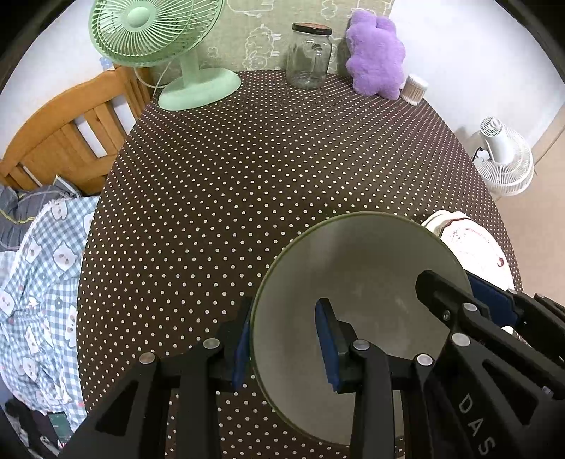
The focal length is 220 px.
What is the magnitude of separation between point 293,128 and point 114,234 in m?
0.283

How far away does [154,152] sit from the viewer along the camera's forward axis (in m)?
0.258

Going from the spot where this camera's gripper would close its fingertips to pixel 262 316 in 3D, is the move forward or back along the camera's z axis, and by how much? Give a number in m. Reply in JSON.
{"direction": "back", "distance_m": 0.032}

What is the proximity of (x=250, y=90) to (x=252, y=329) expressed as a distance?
41.2 centimetres

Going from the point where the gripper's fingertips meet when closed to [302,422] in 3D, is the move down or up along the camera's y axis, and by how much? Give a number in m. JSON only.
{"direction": "down", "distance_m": 0.046}

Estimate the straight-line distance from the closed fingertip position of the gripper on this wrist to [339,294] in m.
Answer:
0.035

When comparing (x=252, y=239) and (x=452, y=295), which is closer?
(x=452, y=295)

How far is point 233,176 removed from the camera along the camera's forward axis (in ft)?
0.800

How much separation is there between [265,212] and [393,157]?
0.218 metres

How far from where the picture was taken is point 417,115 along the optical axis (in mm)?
359

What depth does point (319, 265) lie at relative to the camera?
0.121 m

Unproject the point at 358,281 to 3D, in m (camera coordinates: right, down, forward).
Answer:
(0.047, 0.023, 0.131)

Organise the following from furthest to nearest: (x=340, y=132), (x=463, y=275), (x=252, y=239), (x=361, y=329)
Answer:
1. (x=340, y=132)
2. (x=252, y=239)
3. (x=361, y=329)
4. (x=463, y=275)

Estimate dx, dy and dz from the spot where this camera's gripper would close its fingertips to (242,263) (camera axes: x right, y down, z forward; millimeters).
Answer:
(-40, -18, 72)

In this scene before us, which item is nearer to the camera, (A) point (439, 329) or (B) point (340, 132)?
(A) point (439, 329)

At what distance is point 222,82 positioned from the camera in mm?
316

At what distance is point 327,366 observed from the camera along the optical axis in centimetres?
7.6

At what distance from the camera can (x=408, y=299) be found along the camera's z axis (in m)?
0.123

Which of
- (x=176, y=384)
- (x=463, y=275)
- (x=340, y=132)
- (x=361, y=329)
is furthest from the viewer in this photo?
(x=340, y=132)

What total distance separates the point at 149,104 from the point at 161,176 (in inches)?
9.86

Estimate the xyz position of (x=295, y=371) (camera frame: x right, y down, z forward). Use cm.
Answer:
(0.6, 6.9, 10.6)

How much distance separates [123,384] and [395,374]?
0.094 m

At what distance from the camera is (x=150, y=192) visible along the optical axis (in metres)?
0.229

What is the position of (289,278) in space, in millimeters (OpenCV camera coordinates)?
(2, 17, 111)

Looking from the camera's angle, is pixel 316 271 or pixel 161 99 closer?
pixel 316 271

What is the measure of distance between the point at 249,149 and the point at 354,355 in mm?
266

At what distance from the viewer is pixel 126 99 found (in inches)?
13.01
